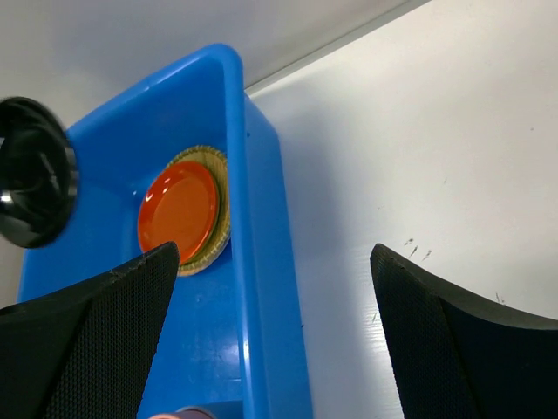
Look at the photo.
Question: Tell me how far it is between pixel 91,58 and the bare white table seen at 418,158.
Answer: About 0.447 m.

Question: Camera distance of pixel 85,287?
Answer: About 0.094 m.

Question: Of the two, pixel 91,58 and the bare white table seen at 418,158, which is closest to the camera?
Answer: The bare white table seen at 418,158.

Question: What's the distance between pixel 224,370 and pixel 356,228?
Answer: About 0.239 m.

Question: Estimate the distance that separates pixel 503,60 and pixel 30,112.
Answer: About 0.480 m.

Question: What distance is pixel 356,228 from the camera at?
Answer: About 0.392 m.

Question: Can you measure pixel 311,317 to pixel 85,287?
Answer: About 0.323 m.

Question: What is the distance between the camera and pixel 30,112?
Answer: About 0.321 m.

